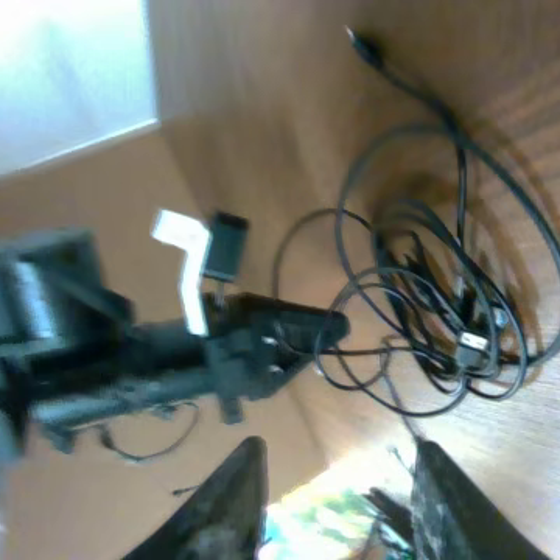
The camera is 14.2 centimetres above the table.
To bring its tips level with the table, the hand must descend 12.6 centimetres.
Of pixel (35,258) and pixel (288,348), pixel (35,258) is higher.
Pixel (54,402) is 22.4 centimetres above the table.
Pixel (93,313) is 18.2 centimetres above the table.
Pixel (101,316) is 17.9 centimetres above the table.
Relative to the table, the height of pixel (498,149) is 0.0 centimetres.
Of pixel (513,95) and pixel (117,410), pixel (513,95) is lower.
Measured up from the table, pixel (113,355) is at 18.4 centimetres.
